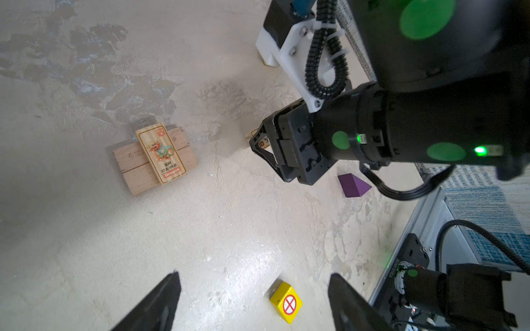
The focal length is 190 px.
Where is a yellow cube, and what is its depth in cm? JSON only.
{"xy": [286, 301], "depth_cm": 23.4}
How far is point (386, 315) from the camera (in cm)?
31.5
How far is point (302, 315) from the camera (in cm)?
26.0
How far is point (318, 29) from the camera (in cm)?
13.7
